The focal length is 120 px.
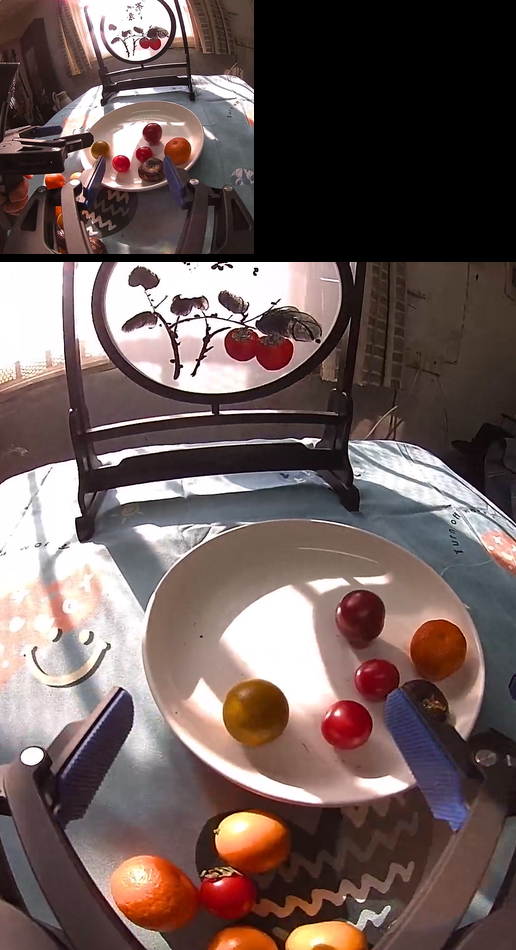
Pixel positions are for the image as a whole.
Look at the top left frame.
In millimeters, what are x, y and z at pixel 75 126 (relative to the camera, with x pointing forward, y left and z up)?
(405, 179, 2)

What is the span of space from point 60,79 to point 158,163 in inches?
66.43

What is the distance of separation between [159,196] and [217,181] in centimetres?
9.5

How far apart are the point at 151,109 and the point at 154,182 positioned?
21.3cm

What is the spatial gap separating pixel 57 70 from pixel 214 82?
1701mm

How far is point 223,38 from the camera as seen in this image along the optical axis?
48.0cm

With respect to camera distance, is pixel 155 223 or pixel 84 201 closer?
pixel 84 201

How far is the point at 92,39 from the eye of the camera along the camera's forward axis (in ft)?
1.321

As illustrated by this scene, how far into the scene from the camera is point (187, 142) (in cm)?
17.8

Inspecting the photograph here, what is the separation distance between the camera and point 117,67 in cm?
108.0

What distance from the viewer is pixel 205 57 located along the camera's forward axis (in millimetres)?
729

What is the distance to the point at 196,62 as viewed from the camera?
0.785 meters

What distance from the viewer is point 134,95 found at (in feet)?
1.611

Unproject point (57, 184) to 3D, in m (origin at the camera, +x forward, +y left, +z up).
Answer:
(0.195, 0.137, -0.110)

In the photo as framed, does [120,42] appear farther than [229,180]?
Yes

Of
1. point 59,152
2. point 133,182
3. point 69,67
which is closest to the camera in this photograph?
point 59,152

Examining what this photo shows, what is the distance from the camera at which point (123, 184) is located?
0.182 meters
